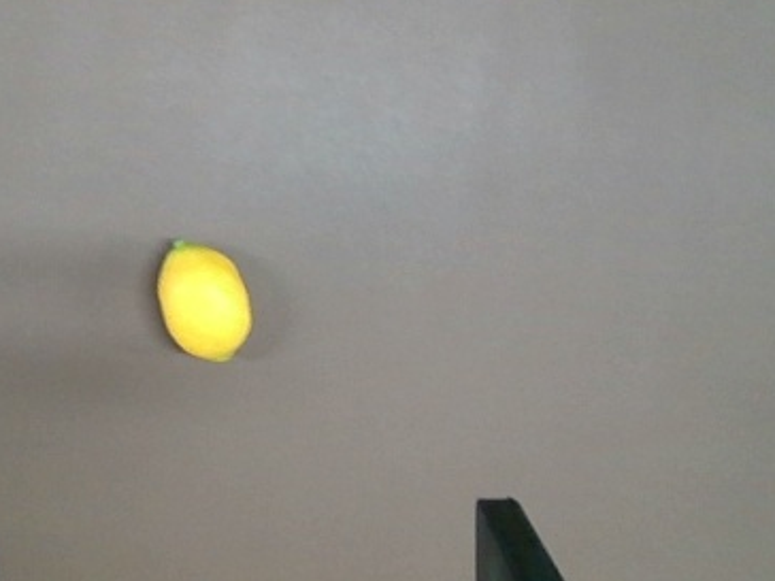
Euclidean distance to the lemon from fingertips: 40.7 centimeters
